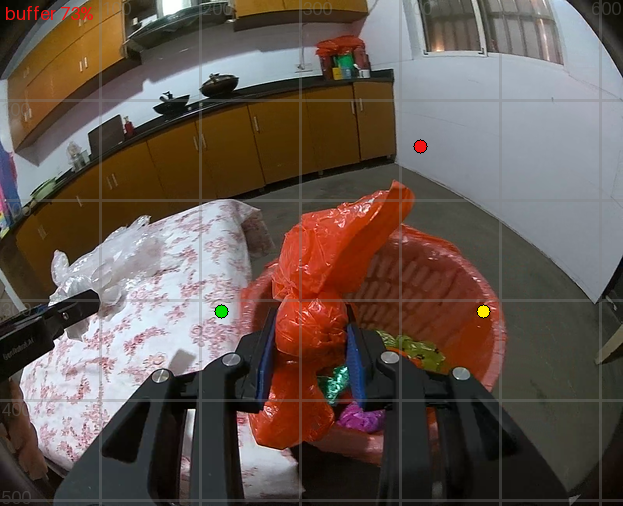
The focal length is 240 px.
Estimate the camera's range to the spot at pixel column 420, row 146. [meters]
1.58 m
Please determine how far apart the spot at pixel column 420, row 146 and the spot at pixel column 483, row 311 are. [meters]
1.76 m
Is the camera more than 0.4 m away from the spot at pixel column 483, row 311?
no
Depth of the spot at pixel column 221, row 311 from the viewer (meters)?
0.25 m
